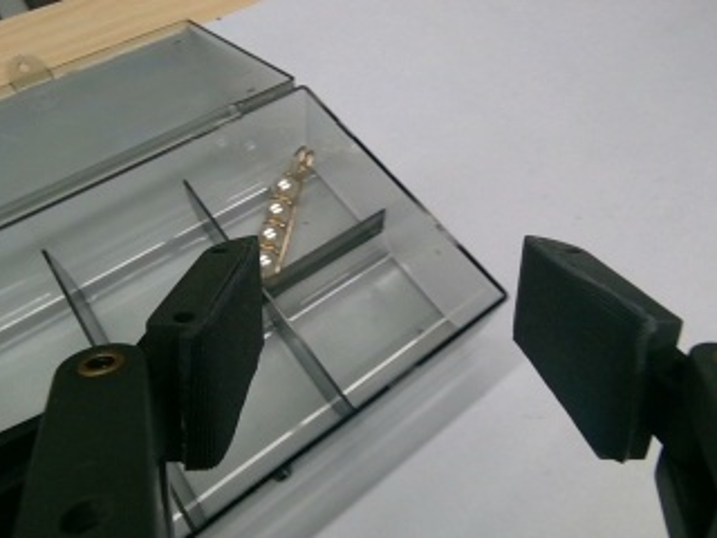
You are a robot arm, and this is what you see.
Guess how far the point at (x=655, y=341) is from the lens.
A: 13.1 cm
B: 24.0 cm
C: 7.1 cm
C
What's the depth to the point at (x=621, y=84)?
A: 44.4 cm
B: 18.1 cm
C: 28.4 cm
C
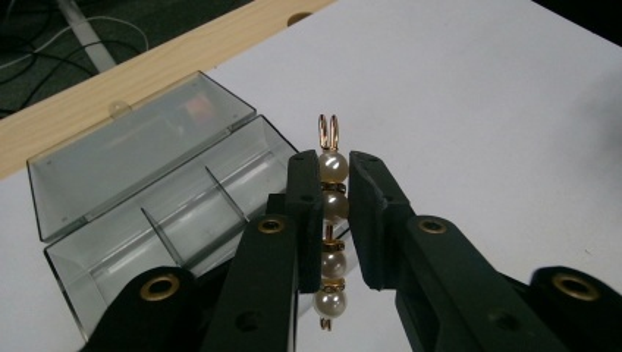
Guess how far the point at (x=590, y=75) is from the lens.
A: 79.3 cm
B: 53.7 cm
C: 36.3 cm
C
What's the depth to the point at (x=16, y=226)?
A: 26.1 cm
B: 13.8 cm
A
